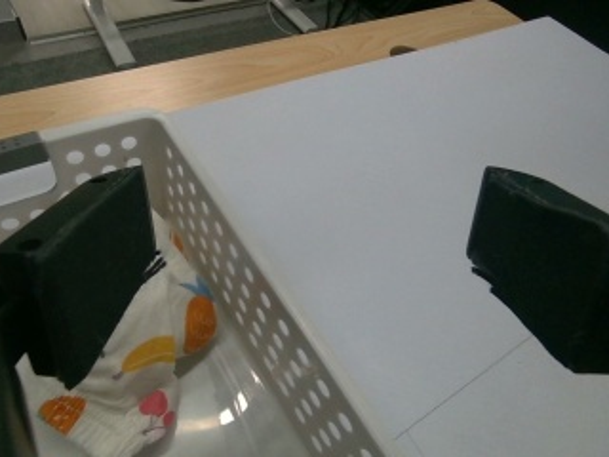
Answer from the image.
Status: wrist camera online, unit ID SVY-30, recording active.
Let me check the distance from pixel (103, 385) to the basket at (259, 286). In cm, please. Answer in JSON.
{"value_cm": 7.9}
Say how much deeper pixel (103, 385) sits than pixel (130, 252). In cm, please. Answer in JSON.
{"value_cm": 8.1}
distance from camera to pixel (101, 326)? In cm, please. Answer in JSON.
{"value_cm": 8.0}
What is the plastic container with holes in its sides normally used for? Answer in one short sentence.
It is normally used for storing or carrying things such as laundry.
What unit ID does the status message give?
Unit ID SVY-30
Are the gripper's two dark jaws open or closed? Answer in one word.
Open
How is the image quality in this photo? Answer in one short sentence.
The photo is a bit soft and grainy, with somewhat dim indoor lighting.
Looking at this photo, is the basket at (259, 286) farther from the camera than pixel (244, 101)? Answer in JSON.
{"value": false}
